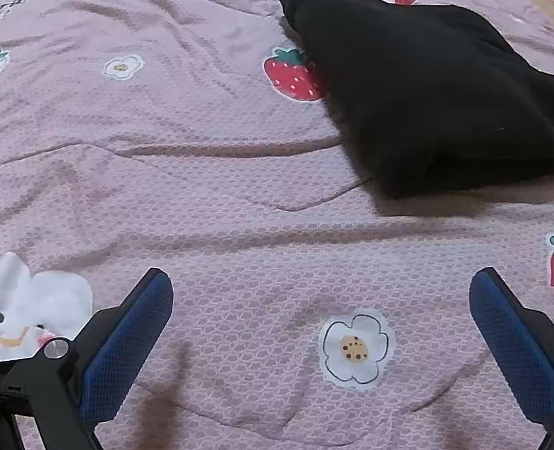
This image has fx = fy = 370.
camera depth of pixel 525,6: 20.0 inches.
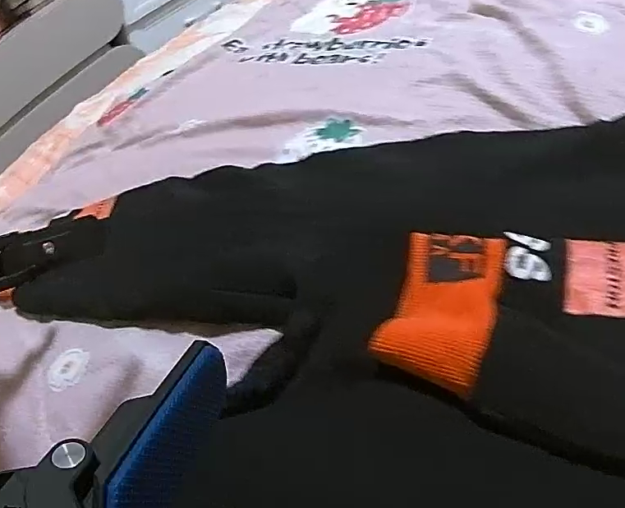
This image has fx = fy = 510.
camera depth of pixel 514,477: 6.9 inches.
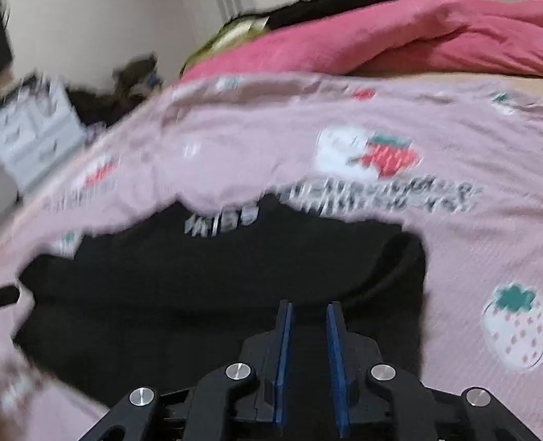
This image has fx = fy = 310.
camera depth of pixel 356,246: 10.0 inches.
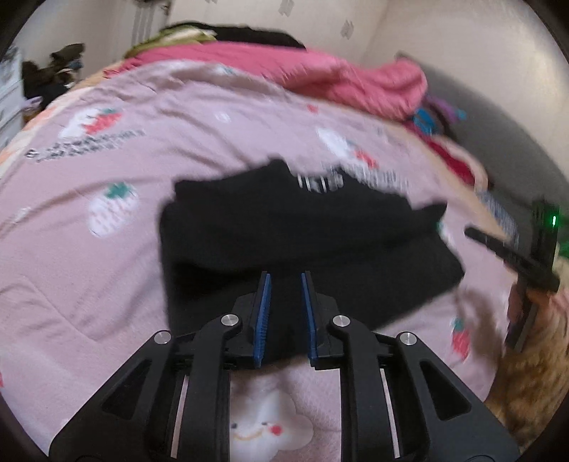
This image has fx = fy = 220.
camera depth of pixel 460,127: 40.7 inches.
